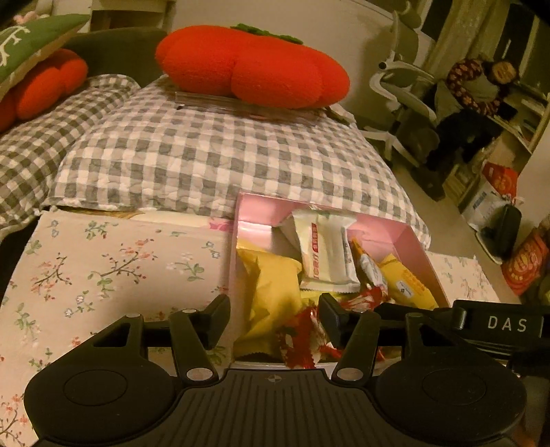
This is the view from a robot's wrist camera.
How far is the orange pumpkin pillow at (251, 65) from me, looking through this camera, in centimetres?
29.4 centimetres

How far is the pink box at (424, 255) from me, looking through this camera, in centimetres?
30.5 centimetres

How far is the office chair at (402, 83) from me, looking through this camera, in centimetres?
141.1 centimetres

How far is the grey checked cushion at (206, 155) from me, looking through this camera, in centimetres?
28.6 centimetres

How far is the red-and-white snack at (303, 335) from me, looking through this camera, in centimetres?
17.2 centimetres

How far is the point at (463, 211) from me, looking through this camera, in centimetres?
140.1 centimetres

